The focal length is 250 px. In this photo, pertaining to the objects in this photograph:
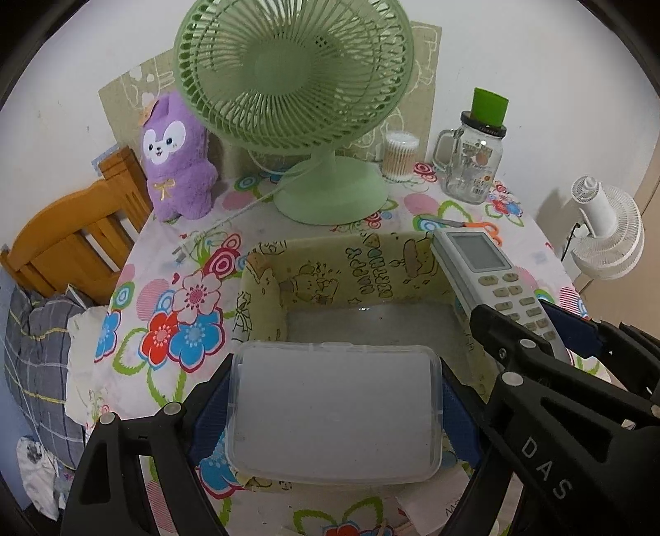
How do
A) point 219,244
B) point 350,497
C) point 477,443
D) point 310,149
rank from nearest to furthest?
point 477,443 < point 350,497 < point 310,149 < point 219,244

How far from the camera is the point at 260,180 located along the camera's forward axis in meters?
0.404

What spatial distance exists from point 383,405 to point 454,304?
177 millimetres

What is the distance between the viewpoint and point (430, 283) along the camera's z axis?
215mm

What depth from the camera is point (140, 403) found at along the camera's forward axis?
7.71 inches

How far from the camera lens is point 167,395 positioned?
0.673ft

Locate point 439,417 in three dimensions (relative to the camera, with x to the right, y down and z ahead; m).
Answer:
(0.041, 0.049, 0.082)

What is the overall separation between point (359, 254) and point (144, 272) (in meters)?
0.321

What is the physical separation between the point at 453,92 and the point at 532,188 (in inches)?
14.61

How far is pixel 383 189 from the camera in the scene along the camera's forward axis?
358 millimetres

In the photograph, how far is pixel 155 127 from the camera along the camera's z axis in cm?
25.5

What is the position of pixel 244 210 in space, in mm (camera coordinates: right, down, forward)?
(-135, -119, 356)

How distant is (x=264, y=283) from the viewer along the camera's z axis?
18.1cm

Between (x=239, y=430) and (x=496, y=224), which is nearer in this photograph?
(x=239, y=430)

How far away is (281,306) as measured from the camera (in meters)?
0.216

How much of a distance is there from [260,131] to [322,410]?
226 millimetres

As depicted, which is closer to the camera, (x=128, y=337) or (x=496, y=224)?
(x=128, y=337)
